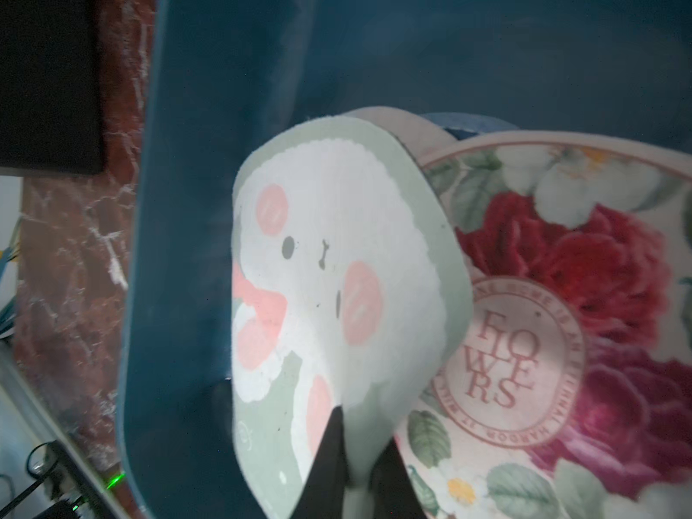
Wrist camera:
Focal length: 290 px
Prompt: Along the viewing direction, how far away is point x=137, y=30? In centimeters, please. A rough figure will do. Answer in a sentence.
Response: From the viewpoint of this photo, point x=137, y=30 is 26 cm away.

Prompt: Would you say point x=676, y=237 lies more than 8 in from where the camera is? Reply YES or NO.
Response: NO.

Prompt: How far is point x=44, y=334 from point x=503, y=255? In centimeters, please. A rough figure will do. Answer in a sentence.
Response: The distance from point x=44, y=334 to point x=503, y=255 is 55 cm.

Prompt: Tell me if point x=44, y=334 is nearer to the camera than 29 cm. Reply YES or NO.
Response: NO.

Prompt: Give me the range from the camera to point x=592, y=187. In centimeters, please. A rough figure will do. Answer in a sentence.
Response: Along the camera's viewing axis, point x=592, y=187 is 10 cm out.

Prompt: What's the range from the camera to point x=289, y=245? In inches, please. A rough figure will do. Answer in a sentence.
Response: The estimated depth of point x=289, y=245 from the camera is 5 in.

